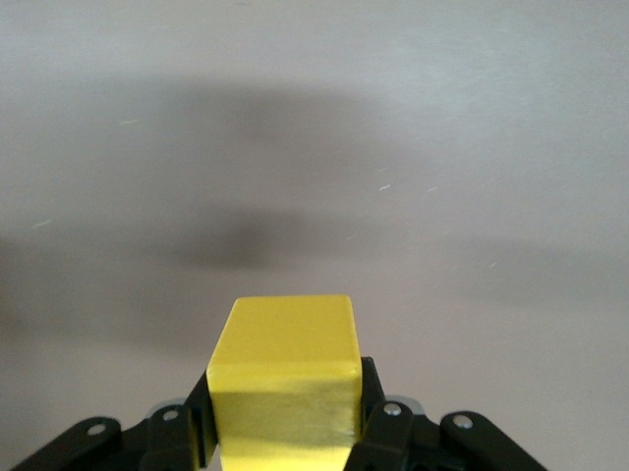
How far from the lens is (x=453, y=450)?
0.10 m

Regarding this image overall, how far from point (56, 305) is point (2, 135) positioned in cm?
16.6

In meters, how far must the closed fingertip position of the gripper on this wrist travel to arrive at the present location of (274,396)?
0.04

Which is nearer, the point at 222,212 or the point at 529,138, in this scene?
the point at 529,138

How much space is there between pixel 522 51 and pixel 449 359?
0.864 feet

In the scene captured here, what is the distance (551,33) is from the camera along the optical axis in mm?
260

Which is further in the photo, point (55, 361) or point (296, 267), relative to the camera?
point (55, 361)

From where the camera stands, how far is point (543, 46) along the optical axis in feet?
0.86

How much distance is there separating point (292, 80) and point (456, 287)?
220mm

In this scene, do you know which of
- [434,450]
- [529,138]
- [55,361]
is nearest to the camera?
[434,450]

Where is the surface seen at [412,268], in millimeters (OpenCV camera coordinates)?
(82, 27, 329)

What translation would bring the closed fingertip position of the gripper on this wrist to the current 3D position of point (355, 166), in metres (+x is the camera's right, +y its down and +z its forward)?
(0.041, -0.116, 0.141)

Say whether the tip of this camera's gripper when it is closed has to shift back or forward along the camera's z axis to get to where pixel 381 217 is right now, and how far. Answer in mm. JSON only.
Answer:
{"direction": "forward", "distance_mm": 153}

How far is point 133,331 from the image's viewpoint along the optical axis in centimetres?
38.1

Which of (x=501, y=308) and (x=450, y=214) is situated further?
(x=501, y=308)

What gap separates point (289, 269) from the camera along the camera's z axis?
0.34 metres

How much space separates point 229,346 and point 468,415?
0.08 m

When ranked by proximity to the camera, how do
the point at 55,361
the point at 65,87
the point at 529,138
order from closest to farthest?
the point at 529,138 < the point at 65,87 < the point at 55,361

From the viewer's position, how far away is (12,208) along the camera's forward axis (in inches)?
13.70

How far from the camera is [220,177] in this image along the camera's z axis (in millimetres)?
319

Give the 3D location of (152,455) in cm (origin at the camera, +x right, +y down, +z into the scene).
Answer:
(-3.9, 5.2, 8.9)

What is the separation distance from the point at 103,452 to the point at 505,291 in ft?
1.04

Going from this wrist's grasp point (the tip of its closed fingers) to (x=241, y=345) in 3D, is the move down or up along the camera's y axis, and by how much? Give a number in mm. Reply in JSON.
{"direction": "up", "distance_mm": 22}

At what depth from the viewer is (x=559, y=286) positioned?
0.32 m

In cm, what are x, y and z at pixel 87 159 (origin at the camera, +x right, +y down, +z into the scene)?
(-19.7, -6.7, 32.5)

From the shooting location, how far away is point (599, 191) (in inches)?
11.49

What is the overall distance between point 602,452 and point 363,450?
1.399 ft
